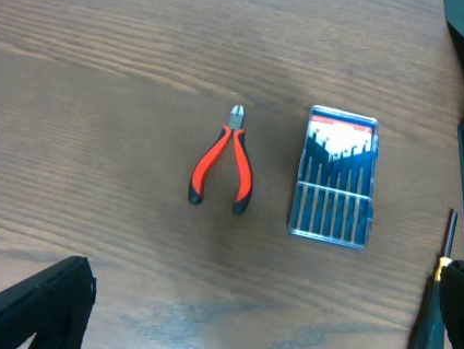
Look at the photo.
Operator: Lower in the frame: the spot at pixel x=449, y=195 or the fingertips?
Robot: The fingertips.
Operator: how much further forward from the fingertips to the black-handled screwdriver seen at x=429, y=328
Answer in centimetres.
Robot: 12 centimetres.
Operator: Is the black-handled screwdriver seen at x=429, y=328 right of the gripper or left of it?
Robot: Right.
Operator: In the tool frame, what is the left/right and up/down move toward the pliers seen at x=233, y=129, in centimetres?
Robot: Left 3 centimetres, down 6 centimetres.
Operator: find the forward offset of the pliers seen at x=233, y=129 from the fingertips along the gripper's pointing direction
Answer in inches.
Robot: 10 inches.
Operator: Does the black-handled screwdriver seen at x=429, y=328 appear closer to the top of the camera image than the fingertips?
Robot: No.
